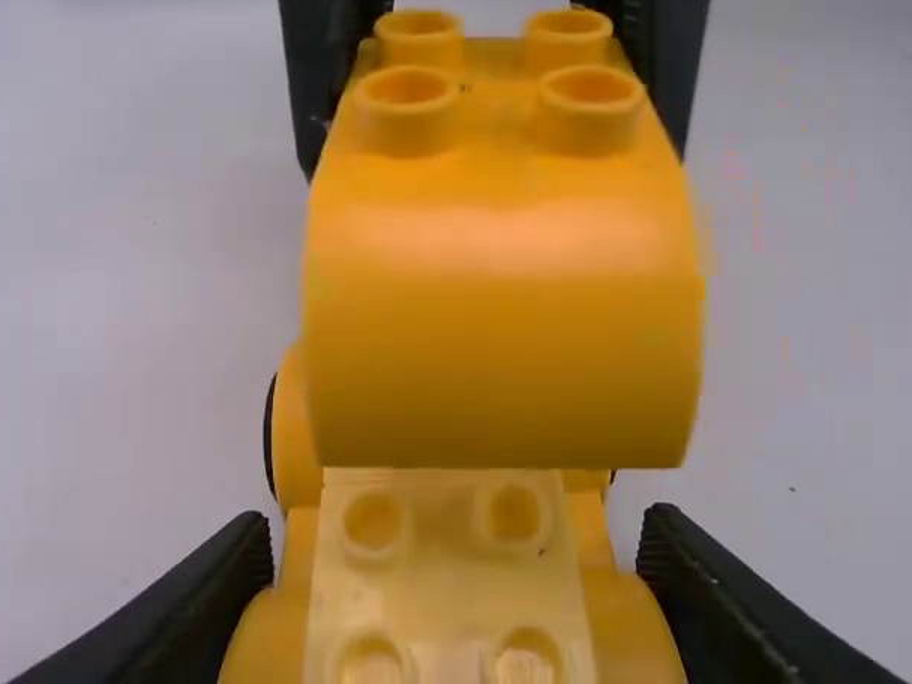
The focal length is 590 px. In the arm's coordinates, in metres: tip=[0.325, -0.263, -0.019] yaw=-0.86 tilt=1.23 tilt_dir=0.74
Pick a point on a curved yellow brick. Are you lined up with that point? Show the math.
Curved yellow brick: pixel (494, 309)
Going straight down, the gripper lands at: (456, 542)
Offset right in the image ≈ 0.008 m
Offset up in the image ≈ -0.007 m (measured parallel to the ground, though from here the point appears above the landing spot)
Image right, in the arm's axes = (cos(yaw), sin(yaw)) = (cos(-0.86), sin(-0.86)) = (0.652, -0.758)
Image up, in the arm's axes = (-sin(yaw), cos(yaw)) = (0.758, 0.652)
Move = offset right * image right + offset up * image up = 0.008 * (0.652, -0.758) + (-0.007) * (0.758, 0.652) = (0.000, -0.011) m
Target = tip + move = (0.325, -0.263) + (0.000, -0.011) = (0.325, -0.274) m
Length of the move = sqrt(0.000^2 + (-0.011)^2) = 0.011 m
Lined up (within 0.02 m)? 0.011 < 0.02, so yes
